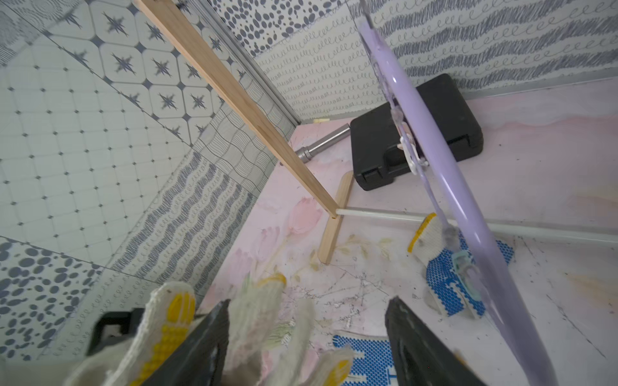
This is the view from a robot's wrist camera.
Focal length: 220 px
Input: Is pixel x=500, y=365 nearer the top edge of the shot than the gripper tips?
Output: no
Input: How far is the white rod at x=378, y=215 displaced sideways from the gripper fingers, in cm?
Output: 14.7 to the right
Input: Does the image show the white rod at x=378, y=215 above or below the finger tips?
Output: above
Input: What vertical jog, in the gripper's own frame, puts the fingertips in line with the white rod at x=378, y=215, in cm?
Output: 16.0 down
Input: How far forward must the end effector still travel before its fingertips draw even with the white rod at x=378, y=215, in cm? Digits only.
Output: 31.8
